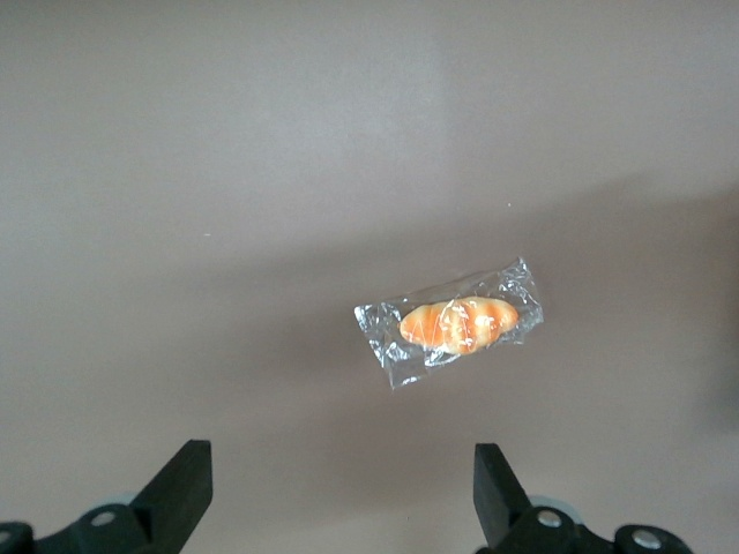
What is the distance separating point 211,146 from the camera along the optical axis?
18.90 inches

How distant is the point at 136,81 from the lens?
46.2cm

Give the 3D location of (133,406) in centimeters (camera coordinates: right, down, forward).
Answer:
(-29.0, 15.0, 54.0)

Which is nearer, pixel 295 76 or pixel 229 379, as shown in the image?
pixel 295 76

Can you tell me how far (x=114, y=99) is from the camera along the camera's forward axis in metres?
0.464

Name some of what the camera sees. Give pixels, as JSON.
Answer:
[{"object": "clear wrapper", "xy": [453, 324]}]

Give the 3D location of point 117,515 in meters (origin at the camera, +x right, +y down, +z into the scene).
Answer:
(-0.059, 0.054, 0.103)

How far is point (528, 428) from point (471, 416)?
7.8 centimetres

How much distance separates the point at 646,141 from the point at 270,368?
1.669 feet

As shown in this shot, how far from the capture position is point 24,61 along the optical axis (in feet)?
1.484

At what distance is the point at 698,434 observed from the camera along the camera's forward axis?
0.592 metres

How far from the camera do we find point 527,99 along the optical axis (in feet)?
1.604

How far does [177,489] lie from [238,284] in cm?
40.9

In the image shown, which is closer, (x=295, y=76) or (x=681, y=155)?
(x=295, y=76)

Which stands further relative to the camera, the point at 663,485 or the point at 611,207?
the point at 663,485

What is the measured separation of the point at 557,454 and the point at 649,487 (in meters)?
0.146

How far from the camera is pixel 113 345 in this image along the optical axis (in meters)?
0.522

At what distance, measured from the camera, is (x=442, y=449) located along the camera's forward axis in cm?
57.4
